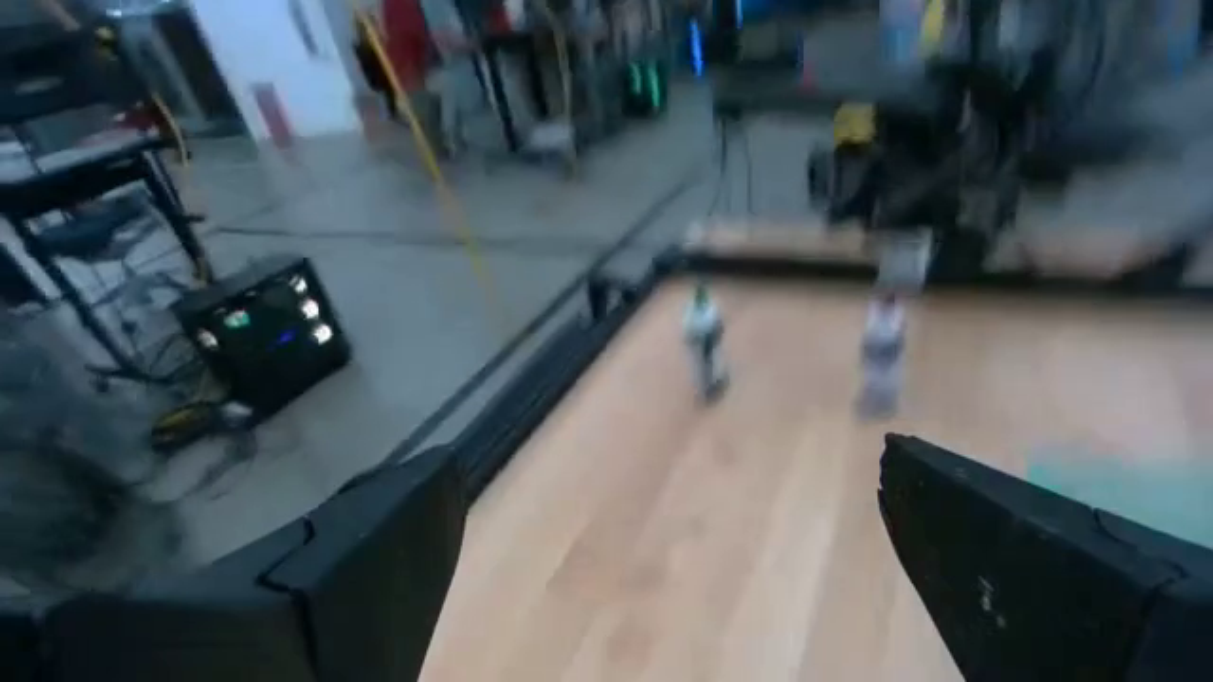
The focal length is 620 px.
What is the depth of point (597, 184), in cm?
382.9
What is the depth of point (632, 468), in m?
0.564
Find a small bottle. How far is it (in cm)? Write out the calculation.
Location: (702, 321)
Edge pixels: (698, 285), (710, 400)
Apparent span = √((710 − 698)² + (400 − 285)²) = 116 px
Actual span ≈ 11.8 cm
Depth = focal length × actual span ÷ apparent span = 620 × 11.8 ÷ 116 = 63.1 cm
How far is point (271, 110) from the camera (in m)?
5.721
